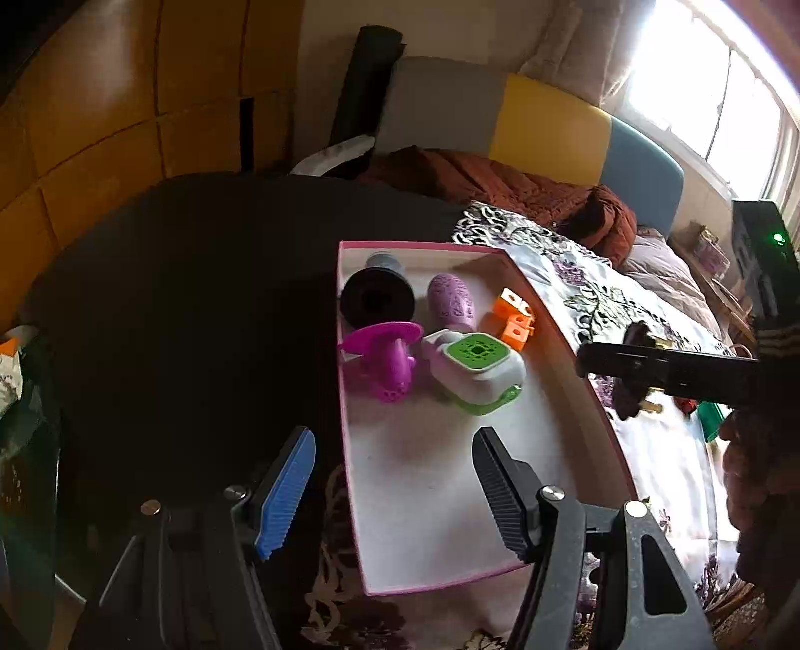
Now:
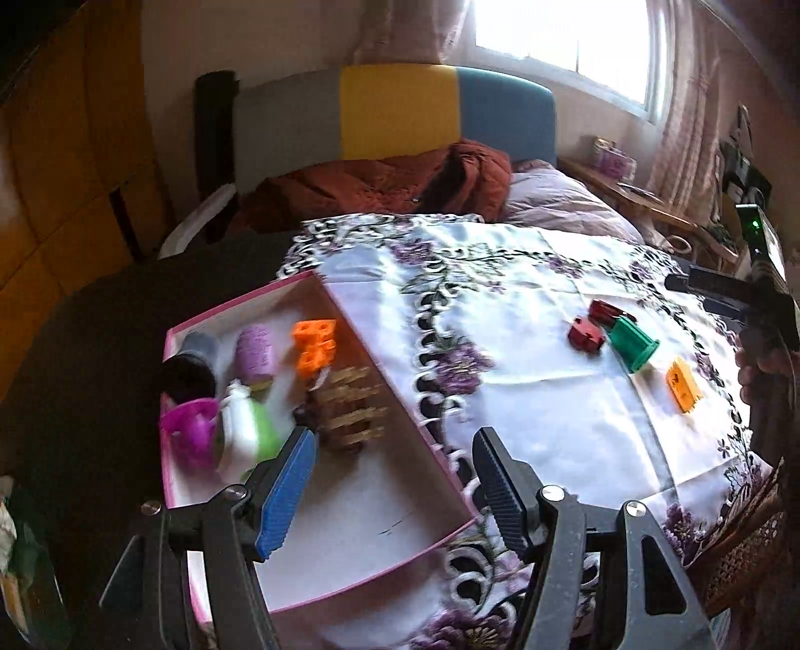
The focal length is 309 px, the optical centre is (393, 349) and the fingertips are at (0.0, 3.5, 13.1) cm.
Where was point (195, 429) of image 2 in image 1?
[397, 354]
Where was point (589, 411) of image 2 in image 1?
[680, 457]
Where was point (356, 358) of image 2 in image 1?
[546, 348]
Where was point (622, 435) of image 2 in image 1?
[696, 486]
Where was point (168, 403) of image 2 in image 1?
[339, 315]
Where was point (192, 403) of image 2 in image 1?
[401, 324]
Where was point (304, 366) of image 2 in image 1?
[512, 338]
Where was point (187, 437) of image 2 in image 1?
[385, 360]
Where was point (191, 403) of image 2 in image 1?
[400, 324]
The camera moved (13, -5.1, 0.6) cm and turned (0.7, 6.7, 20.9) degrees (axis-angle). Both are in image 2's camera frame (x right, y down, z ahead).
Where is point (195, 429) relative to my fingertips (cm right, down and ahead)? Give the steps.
Match in image 1: (397, 354)
Lens distortion: too large to triangulate
Depth by eye: about 19.1 cm
Right of the camera: about -14.8 cm
Down from the camera: about 6.0 cm
From the fingertips = (right, down, depth) - fingertips = (-14.8, 6.0, 19.1) - (0.0, 3.5, 13.1) = (-14.8, 2.5, 6.0) cm
Between the fingers? no
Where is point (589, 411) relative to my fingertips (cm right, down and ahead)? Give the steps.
Match in image 1: (680, 457)
Lens distortion: too large to triangulate
Depth by eye: about 23.6 cm
Right of the camera: about 17.9 cm
Down from the camera: about 5.6 cm
From the fingertips = (right, down, depth) - fingertips = (17.9, 5.6, 23.6) - (0.0, 3.5, 13.1) = (17.9, 2.1, 10.5) cm
Between the fingers? no
